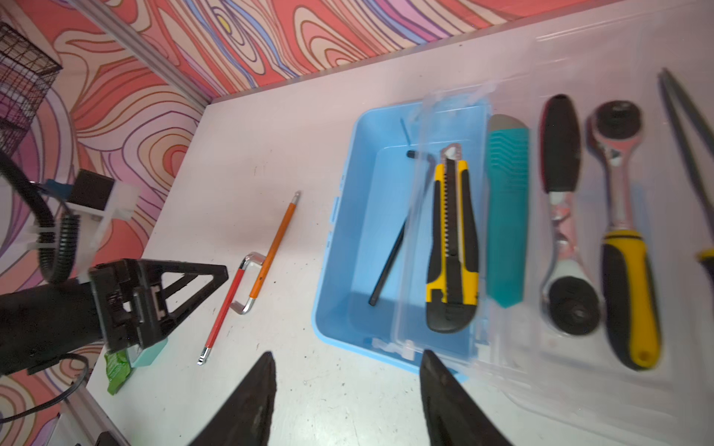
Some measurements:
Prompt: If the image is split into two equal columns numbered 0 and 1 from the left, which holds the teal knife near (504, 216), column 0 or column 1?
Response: column 1

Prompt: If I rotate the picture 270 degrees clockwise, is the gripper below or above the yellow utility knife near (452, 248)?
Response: below

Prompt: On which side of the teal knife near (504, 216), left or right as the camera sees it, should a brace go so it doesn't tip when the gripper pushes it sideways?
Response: right

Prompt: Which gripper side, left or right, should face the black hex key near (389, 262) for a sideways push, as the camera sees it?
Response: right

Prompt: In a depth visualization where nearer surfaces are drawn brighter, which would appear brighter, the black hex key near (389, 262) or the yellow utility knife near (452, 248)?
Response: the yellow utility knife

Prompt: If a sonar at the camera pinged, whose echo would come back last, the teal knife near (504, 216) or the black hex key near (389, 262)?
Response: the black hex key

